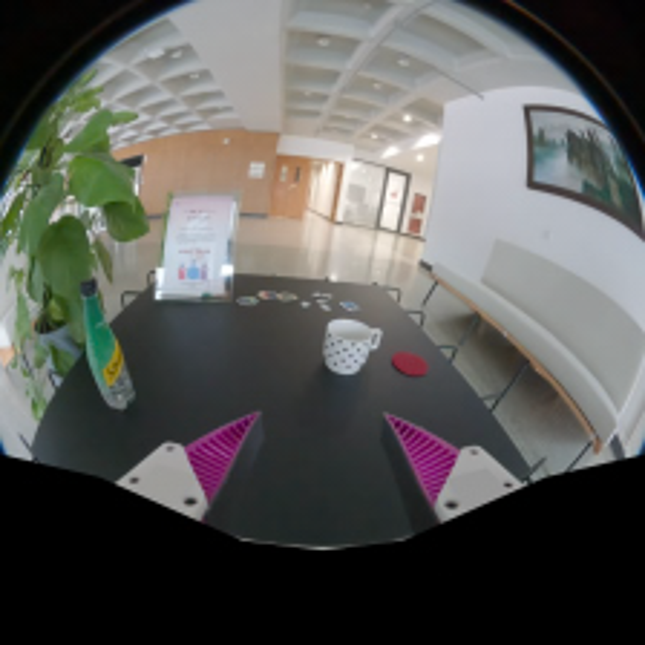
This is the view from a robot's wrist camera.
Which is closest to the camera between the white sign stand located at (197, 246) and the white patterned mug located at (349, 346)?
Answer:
the white patterned mug
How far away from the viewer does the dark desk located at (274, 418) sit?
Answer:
35.9 centimeters
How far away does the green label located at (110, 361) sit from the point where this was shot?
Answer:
25.2 centimeters
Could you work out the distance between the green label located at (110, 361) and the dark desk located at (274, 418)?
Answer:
26.5 centimeters
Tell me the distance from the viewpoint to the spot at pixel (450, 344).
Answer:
151.9 centimeters
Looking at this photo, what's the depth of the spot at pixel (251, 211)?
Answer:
688.1 centimeters
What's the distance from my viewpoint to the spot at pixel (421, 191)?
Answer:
742.5 centimeters
